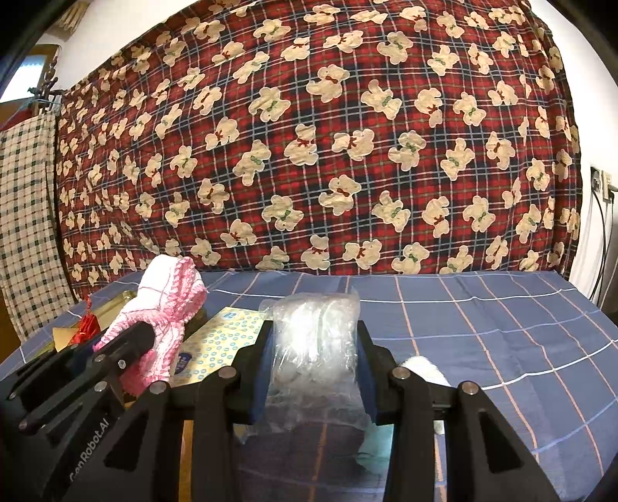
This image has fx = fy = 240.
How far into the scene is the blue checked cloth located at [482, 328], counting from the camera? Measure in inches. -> 9.8in
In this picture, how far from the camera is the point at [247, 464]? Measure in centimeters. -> 12.5cm
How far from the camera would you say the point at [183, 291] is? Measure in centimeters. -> 14.1cm
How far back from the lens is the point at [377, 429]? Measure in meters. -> 0.127m
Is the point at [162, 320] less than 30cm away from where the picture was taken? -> Yes
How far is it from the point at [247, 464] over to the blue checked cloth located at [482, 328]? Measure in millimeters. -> 308mm
